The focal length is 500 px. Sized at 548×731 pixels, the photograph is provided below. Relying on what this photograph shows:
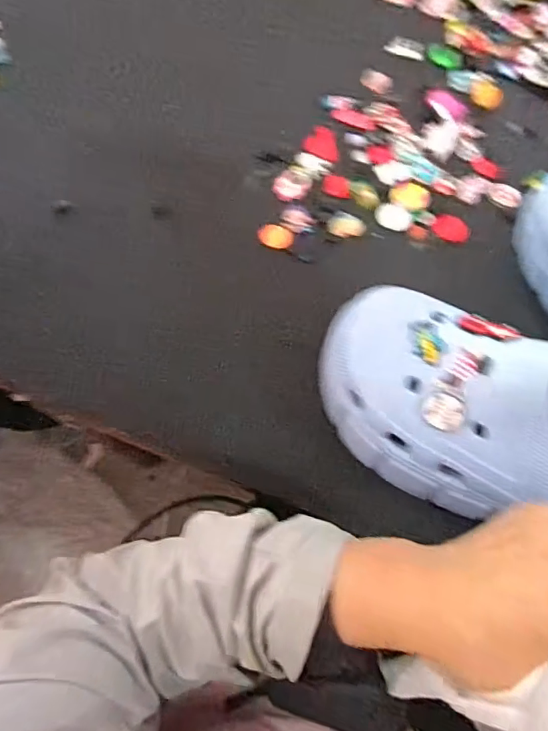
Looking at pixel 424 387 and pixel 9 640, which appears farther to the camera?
pixel 424 387

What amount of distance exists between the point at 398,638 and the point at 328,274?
304mm

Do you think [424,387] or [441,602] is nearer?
[441,602]

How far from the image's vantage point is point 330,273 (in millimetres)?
447

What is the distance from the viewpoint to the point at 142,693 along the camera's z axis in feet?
0.858

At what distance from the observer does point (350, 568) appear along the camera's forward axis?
0.775 feet

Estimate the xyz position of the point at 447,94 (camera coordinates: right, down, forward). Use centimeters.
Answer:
(17.1, -26.5, 49.5)

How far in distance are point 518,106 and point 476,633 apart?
48.2cm

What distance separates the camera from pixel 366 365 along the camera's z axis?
1.060ft

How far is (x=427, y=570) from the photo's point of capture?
0.721 feet

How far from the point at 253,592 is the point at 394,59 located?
0.521m

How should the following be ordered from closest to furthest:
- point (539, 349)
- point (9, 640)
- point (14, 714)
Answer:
point (14, 714) → point (9, 640) → point (539, 349)

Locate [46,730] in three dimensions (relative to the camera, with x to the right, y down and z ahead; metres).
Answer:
(-0.096, 0.153, 0.212)

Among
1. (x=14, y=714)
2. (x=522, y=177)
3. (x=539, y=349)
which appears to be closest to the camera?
(x=14, y=714)

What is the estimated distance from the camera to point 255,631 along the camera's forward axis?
24.9cm

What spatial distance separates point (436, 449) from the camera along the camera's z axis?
0.309 m

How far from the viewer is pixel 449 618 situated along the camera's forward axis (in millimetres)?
206

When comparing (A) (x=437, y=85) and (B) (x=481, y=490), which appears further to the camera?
(A) (x=437, y=85)

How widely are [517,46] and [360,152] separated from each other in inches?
7.97

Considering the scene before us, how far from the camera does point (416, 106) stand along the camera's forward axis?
48.9 cm

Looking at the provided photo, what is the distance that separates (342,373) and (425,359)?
0.180 feet

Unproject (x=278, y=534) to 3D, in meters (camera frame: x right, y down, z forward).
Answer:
(0.003, 0.090, 0.269)

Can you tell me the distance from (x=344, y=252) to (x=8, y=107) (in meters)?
0.380
